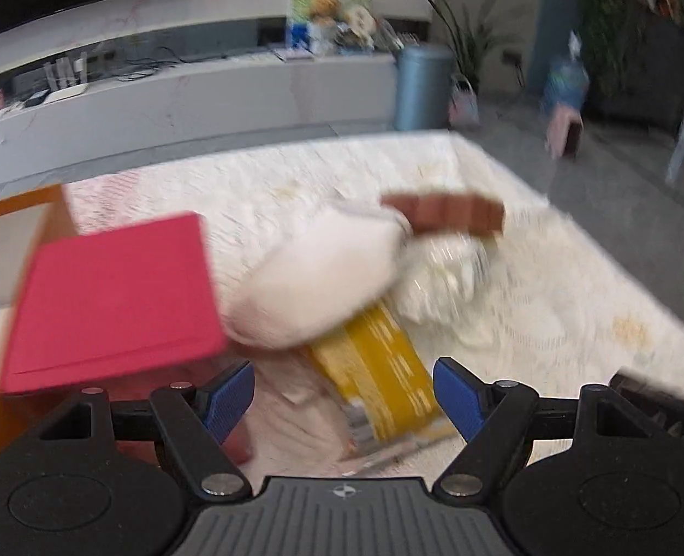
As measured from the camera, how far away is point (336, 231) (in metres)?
0.31

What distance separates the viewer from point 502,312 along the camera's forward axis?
325mm

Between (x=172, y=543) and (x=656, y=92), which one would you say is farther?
(x=656, y=92)

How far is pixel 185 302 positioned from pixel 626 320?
15.08 inches

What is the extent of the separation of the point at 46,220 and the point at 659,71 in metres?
3.15

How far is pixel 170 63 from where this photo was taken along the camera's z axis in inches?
57.42

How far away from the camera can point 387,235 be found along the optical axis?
281 millimetres

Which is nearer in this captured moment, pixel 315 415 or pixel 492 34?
pixel 315 415

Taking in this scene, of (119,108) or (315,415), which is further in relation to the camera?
(119,108)

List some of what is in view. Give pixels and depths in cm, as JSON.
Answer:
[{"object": "yellow package", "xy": [378, 374], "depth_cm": 22.8}]

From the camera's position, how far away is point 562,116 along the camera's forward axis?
4.851ft

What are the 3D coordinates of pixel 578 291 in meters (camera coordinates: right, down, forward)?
(0.233, 0.014, 0.355)

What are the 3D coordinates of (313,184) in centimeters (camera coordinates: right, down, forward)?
(-3.3, -10.9, 47.1)

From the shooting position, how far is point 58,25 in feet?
3.73

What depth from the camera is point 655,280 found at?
981 millimetres

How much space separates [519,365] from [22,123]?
1.79m

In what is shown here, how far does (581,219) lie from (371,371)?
1.27 meters

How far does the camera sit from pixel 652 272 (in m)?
1.01
